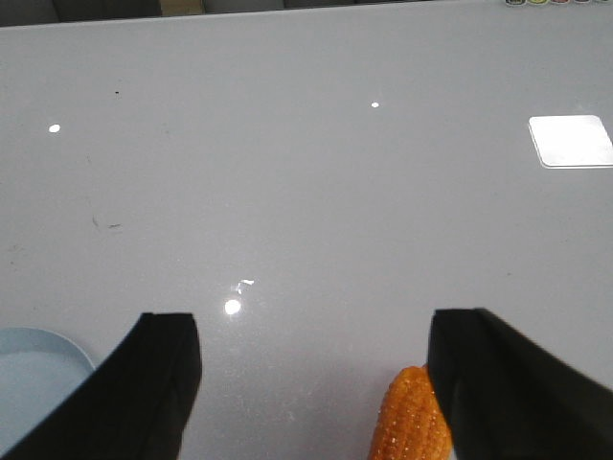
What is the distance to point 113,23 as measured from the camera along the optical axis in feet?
2.31

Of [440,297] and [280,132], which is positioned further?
[280,132]

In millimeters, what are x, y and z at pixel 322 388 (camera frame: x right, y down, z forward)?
(13, 120, 335)

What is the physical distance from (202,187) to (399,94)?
0.25 meters

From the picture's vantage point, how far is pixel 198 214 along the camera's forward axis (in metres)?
0.45

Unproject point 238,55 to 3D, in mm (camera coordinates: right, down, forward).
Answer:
(-86, -215, 623)

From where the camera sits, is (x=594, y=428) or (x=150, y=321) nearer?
(x=594, y=428)

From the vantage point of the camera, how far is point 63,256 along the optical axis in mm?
431

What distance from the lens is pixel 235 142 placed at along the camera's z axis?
51.3 centimetres

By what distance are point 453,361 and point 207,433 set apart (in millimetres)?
273

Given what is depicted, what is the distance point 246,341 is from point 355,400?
0.09 metres

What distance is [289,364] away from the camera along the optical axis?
34.8cm

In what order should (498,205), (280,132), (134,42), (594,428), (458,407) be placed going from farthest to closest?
(134,42) > (280,132) > (498,205) > (458,407) > (594,428)

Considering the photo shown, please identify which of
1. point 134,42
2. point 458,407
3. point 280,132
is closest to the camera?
point 458,407

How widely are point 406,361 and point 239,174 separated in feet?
0.81

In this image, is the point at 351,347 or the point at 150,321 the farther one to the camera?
the point at 351,347

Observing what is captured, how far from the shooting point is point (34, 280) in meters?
0.42

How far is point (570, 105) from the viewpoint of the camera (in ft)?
1.66

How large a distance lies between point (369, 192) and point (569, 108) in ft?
0.79

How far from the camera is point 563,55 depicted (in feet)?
1.85

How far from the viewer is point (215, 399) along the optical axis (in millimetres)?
337

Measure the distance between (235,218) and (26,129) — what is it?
0.989ft

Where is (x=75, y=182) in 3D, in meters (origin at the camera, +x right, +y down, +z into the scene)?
(-0.237, -0.038, 0.492)
